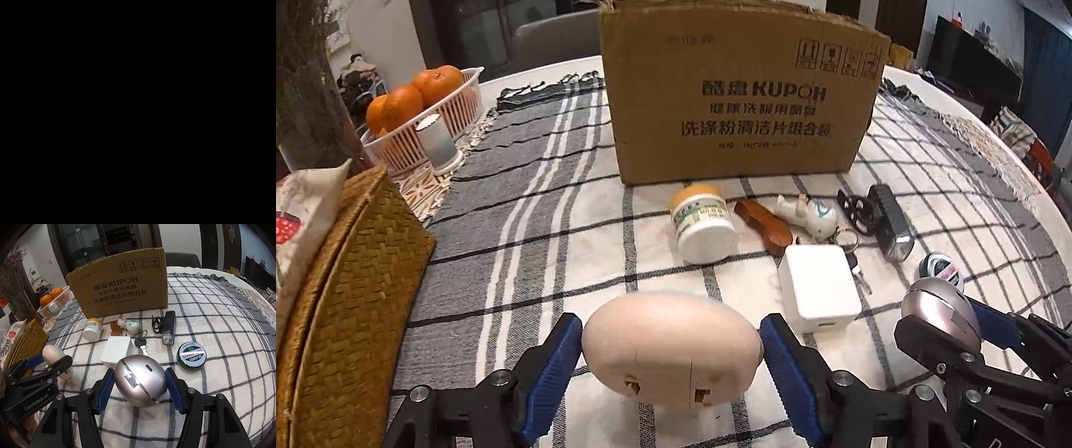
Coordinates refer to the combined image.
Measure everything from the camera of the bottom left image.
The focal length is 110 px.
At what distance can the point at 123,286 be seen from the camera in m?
0.20

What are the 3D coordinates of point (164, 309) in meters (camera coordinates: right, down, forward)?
(0.062, -0.084, 0.252)

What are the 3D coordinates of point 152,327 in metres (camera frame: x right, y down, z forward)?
(0.027, -0.031, 0.219)

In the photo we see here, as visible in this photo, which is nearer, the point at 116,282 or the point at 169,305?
the point at 116,282

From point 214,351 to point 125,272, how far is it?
0.739ft

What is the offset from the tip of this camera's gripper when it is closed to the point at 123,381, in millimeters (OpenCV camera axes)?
(-16, 0, -34)

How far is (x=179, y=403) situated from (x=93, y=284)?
0.25m

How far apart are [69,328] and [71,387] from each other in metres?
0.21

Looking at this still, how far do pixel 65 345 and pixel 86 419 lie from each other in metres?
0.26

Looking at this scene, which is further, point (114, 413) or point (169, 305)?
point (169, 305)

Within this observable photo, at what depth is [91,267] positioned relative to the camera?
6.33 inches

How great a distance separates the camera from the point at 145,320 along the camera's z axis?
0.24 metres

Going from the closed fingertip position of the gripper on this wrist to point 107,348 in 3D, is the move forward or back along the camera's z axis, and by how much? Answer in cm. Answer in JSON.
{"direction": "forward", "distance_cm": 4.8}

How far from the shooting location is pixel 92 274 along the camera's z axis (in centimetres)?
17.5

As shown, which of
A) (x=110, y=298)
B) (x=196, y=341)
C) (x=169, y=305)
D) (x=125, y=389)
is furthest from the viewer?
(x=169, y=305)

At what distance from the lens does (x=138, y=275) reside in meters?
0.18

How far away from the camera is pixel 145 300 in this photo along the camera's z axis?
234mm

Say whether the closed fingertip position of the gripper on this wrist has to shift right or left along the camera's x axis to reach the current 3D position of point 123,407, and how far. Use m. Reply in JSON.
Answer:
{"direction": "left", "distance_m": 0.025}

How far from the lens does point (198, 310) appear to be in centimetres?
23.1

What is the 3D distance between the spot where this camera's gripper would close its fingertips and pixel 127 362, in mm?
31

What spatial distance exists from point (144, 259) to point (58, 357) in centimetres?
22.2

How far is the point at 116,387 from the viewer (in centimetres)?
15.3

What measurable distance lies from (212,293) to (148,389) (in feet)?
1.27

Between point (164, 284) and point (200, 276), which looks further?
point (200, 276)

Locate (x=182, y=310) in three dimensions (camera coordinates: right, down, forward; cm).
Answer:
(10.5, -7.9, 23.9)

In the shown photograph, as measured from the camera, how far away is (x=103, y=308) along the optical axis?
0.25 m

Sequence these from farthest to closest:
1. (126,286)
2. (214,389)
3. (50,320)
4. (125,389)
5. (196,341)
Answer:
(50,320) > (126,286) > (196,341) > (214,389) > (125,389)
